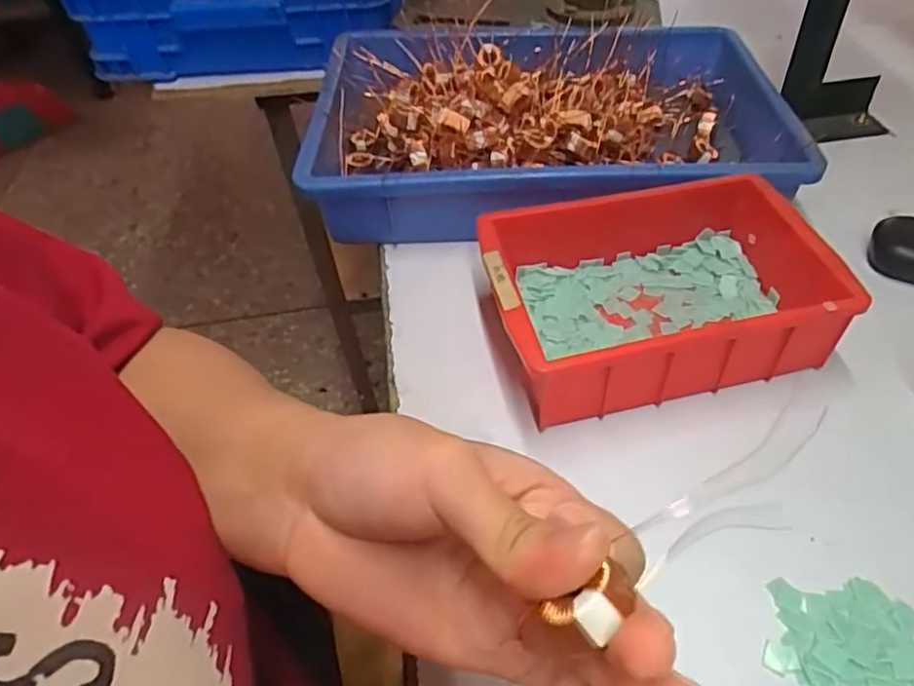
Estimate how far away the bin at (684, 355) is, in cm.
38.5
